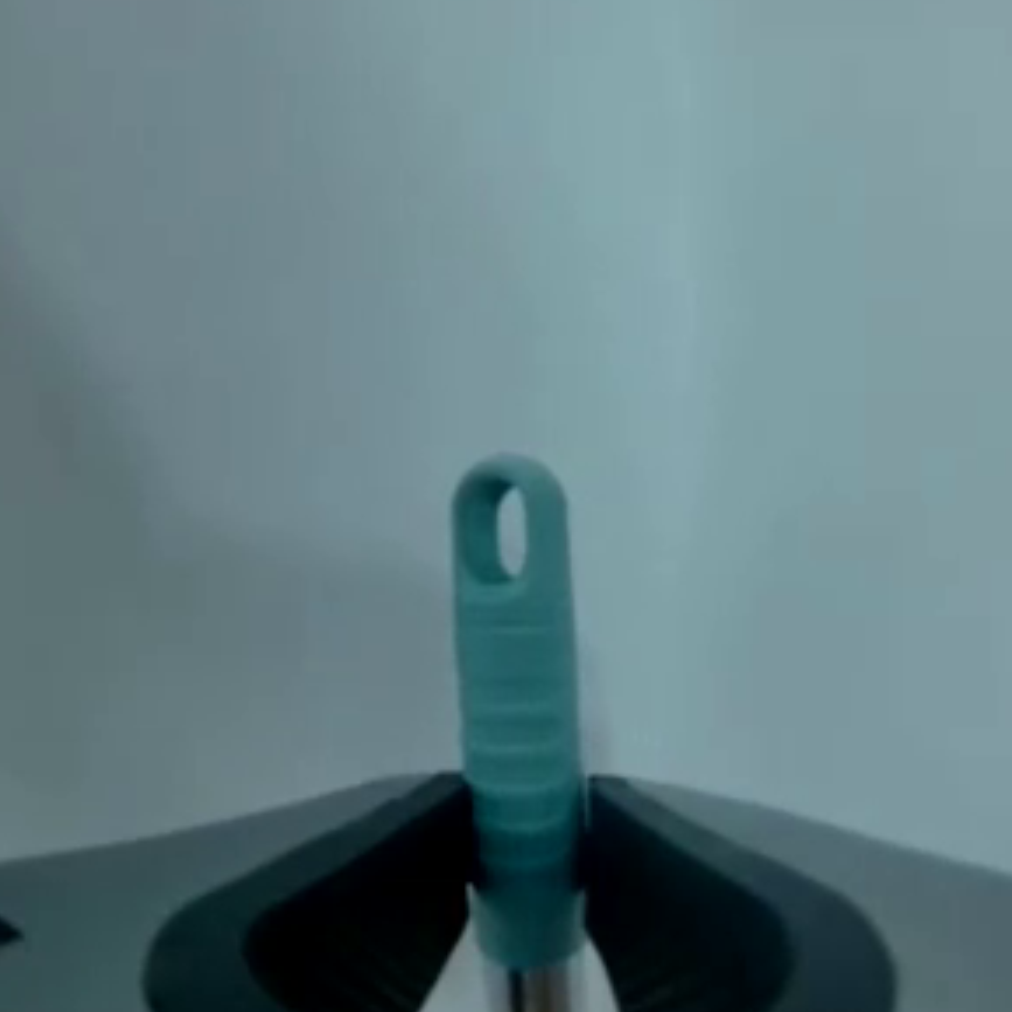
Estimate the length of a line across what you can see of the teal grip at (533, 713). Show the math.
True span ≈ 2.4 cm
Endpoints: (458, 718), (581, 710)
Span in pixels = √((581 − 458)² + (718 − 710)²) = 123 px
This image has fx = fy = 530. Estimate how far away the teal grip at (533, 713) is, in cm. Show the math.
Distance from the camera = focal length × true span ÷ span in pixels = 530 × 2.4 ÷ 123 = 10.3 cm
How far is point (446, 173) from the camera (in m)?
0.142
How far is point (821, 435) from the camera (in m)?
0.132
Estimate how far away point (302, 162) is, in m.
0.127
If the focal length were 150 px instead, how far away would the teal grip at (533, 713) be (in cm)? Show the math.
Distance from the camera = focal length × true span ÷ span in pixels = 150 × 2.4 ÷ 123 = 2.9 cm
